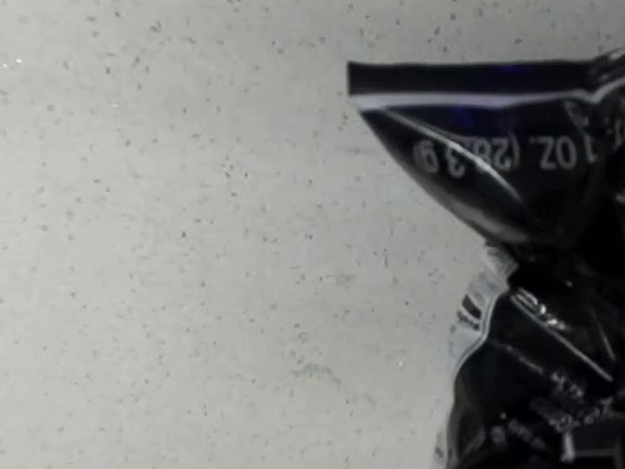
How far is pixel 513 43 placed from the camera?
0.41 metres

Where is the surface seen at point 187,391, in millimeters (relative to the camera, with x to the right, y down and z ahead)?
(-66, 86, 516)

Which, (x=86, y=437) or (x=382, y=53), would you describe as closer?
(x=382, y=53)

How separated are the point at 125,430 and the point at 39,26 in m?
0.22

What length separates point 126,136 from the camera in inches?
17.66

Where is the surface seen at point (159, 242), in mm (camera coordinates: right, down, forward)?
(-73, 5, 474)

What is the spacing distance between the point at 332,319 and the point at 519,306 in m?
0.33

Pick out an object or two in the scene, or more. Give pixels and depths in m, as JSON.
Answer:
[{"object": "black packet", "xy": [549, 166], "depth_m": 0.145}]

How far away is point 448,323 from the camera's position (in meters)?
0.48

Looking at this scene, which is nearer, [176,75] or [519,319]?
[519,319]

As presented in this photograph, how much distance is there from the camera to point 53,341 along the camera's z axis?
507 millimetres

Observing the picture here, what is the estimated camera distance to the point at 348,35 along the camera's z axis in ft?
1.36

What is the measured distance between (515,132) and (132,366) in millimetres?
395

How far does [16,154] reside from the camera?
459 millimetres

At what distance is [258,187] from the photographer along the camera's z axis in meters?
0.45

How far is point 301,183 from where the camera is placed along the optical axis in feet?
1.48

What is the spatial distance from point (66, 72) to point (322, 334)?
17.4 centimetres

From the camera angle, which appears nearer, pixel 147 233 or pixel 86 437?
pixel 147 233
